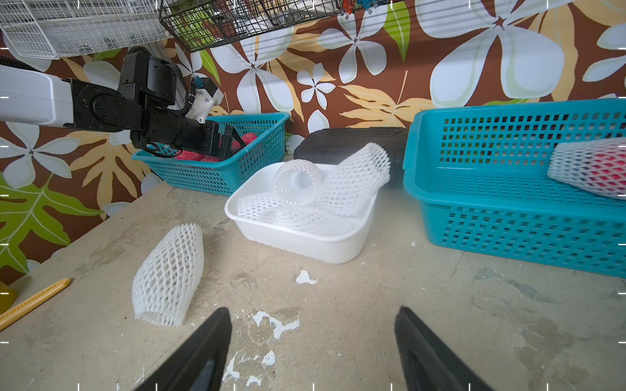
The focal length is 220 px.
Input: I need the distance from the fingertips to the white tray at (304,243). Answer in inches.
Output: 8.3 inches.
